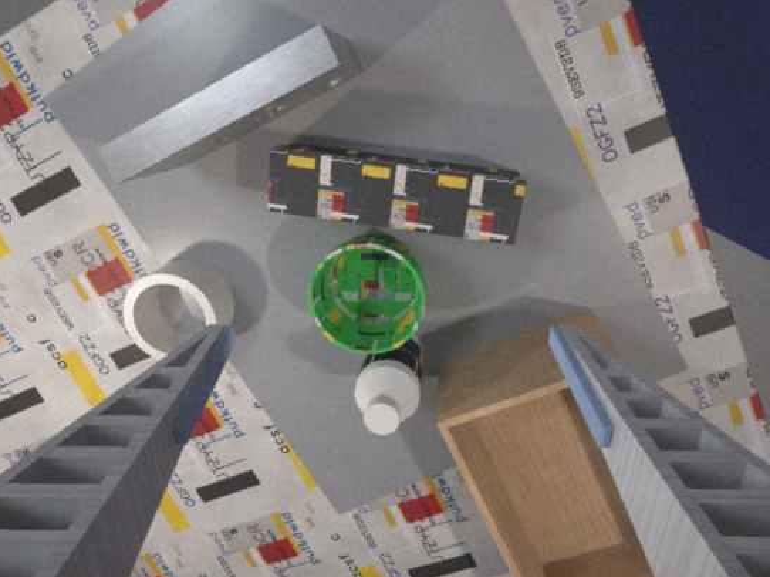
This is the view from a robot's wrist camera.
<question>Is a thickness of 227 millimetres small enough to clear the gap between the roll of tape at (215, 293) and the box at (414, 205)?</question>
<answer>no</answer>
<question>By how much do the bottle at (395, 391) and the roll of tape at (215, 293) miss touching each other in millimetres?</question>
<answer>148 millimetres</answer>
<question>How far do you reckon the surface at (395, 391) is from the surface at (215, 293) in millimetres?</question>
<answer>210 millimetres</answer>
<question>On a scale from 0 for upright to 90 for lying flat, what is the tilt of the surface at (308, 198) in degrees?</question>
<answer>90 deg</answer>
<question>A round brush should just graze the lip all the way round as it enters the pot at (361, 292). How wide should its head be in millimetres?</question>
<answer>96 millimetres</answer>
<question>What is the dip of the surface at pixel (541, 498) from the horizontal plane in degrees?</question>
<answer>0 deg</answer>
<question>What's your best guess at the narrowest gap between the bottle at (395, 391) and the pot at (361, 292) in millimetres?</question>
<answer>7 millimetres</answer>
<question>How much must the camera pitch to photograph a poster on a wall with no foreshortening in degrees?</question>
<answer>69 deg</answer>
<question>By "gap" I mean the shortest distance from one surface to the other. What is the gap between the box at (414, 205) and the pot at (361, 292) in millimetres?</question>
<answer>13 millimetres</answer>
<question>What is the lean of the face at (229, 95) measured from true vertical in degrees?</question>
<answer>90 deg</answer>
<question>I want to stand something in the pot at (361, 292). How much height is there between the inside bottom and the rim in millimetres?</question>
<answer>68 millimetres</answer>
